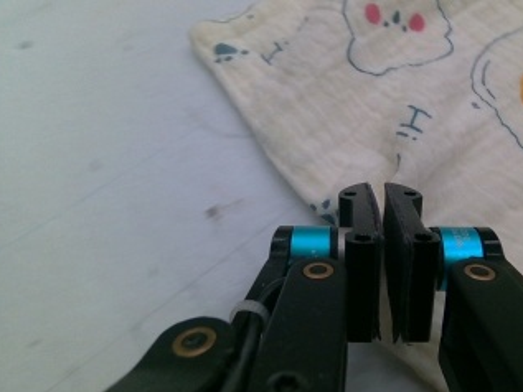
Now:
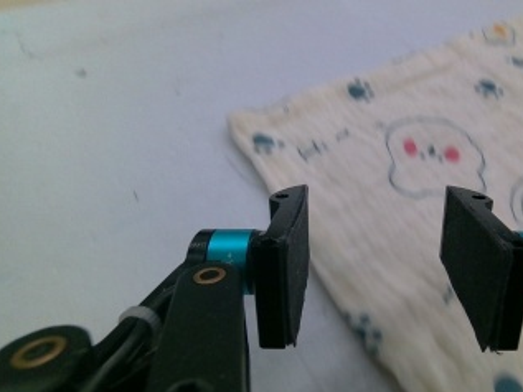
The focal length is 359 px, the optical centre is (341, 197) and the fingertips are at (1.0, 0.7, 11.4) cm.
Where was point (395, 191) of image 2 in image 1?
[354, 70]
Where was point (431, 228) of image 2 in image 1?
[398, 108]
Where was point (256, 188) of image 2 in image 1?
[219, 101]
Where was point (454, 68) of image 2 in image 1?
out of view
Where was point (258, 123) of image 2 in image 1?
[222, 35]
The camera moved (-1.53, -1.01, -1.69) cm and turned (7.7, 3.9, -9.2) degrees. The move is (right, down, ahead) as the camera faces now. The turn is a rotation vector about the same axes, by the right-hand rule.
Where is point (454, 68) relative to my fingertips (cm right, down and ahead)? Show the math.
Match in image 1: out of view, so can't triangulate
Depth: about 23.5 cm
Right of the camera = (x - centre x) * depth / focal length = (454 - 341) * 23.5 / 359 = 7.4 cm
Down from the camera = (y - centre y) * depth / focal length = (68 - 197) * 23.5 / 359 = -8.4 cm
From the fingertips = (right, down, depth) - fingertips = (7.4, -8.4, 23.5) - (1.0, 0.7, 11.4) = (6.4, -9.1, 12.1) cm
Would the fingertips close on that exact spot? no
